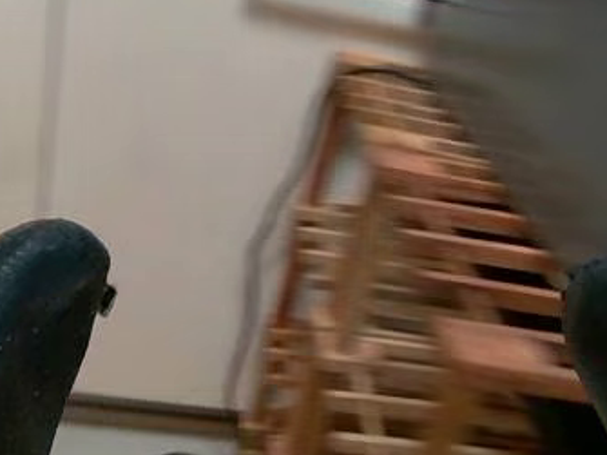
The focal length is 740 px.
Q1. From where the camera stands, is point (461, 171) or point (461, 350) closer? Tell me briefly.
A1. That would be point (461, 350).

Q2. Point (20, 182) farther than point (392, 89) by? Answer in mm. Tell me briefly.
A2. Looks like 115 mm.

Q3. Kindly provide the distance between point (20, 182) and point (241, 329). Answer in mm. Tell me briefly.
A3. Roughly 335 mm in a straight line.

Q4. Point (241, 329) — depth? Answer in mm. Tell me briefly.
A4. It's about 962 mm away.

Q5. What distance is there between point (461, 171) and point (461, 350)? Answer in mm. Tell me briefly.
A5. roughly 236 mm

